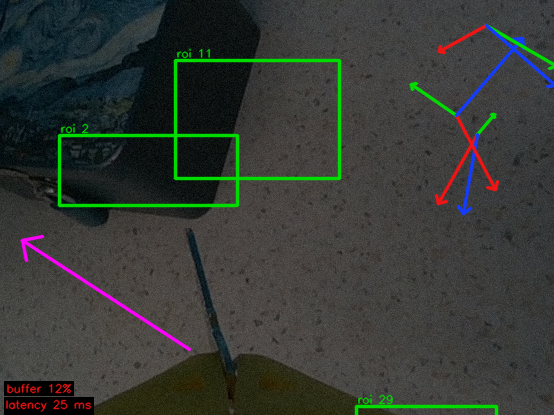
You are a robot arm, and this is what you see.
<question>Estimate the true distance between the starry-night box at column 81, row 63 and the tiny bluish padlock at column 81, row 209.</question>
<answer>3.3 inches.</answer>
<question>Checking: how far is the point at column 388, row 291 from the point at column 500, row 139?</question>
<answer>3.1 inches.</answer>
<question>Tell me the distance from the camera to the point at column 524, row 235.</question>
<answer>8.2 inches.</answer>
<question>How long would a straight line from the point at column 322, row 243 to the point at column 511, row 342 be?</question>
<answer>3.3 inches.</answer>
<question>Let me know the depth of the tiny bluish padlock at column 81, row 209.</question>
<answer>11.5 inches.</answer>
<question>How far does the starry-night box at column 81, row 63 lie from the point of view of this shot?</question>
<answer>9.8 inches.</answer>
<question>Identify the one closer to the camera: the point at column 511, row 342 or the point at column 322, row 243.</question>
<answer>The point at column 511, row 342.</answer>
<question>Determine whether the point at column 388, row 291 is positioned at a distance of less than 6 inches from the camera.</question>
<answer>No.</answer>
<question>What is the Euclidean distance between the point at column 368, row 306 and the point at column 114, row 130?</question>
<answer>5.1 inches.</answer>
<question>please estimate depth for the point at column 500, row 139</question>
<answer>8.9 inches.</answer>
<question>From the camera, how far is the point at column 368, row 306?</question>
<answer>8.9 inches.</answer>
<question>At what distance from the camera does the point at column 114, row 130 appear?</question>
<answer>8.7 inches.</answer>
